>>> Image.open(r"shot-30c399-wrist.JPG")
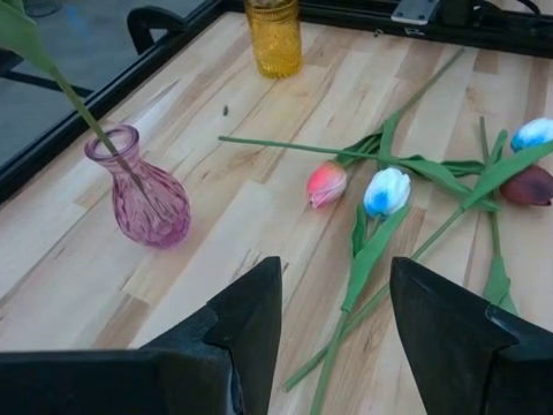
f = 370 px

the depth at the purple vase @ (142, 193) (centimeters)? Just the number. 29.7
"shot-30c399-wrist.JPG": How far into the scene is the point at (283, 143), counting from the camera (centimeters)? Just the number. 41.3
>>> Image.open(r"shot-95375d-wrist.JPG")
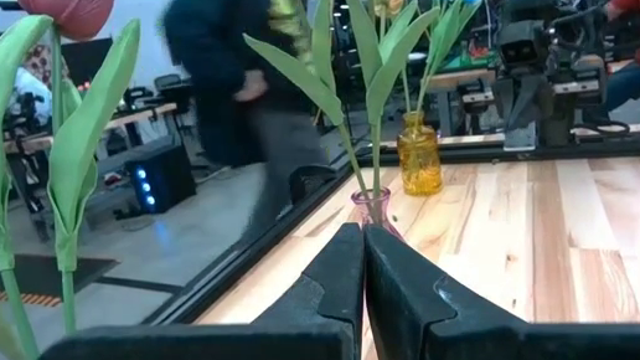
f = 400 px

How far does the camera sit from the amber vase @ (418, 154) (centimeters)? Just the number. 62.5
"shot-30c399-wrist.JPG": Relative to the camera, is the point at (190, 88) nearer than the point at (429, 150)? No
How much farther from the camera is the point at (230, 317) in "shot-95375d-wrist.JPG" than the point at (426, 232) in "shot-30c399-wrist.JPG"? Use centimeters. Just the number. 11.1
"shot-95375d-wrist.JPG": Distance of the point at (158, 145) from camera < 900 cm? Yes
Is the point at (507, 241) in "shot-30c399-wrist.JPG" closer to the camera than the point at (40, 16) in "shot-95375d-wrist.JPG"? No
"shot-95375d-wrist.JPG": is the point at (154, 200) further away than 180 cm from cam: Yes
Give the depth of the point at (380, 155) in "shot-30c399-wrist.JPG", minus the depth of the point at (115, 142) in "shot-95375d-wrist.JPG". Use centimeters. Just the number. -368.9
